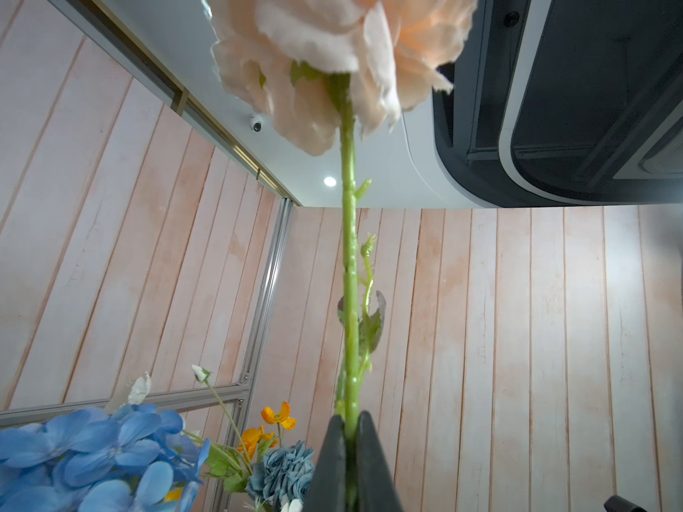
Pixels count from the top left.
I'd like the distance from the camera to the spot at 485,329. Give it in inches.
The camera is 27 in from the spot at 485,329.

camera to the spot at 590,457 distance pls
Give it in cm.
It's about 55 cm away.

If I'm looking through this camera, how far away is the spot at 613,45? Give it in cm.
Maybe 214 cm.

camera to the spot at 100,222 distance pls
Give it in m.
Around 0.52 m.

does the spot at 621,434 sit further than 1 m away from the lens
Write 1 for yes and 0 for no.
0

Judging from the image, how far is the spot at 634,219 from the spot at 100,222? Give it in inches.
Looks like 44 in.

